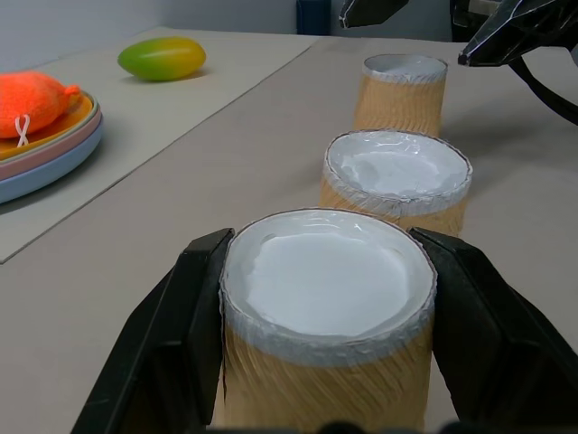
| farther target (the spot at pixel (254, 106), the spot at pixel (346, 212)) | The spot at pixel (254, 106). |
| deeper of the spot at pixel (260, 248) and the spot at pixel (209, 220) | The spot at pixel (209, 220). |
| foreground pick, the spot at pixel (371, 173) vs the spot at pixel (14, 175) | The spot at pixel (371, 173). |
| line length the spot at pixel (371, 173) to the spot at pixel (54, 400) | 6.2 in. |
| the spot at pixel (54, 400) z-depth | 5.7 in. |
